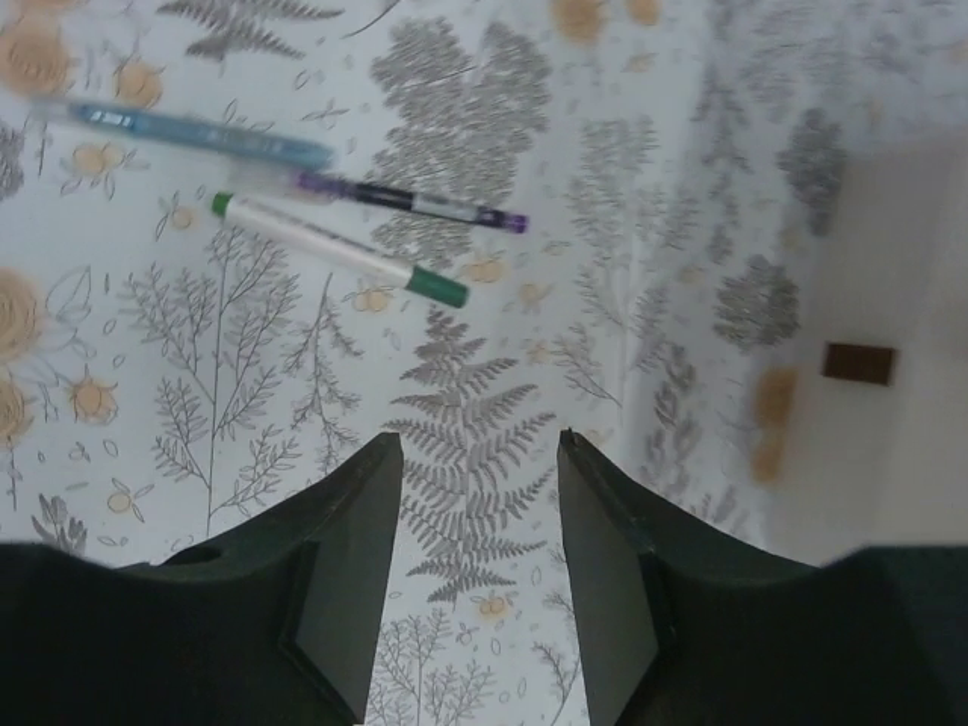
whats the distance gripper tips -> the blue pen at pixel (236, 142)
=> I estimate 20.0 cm.
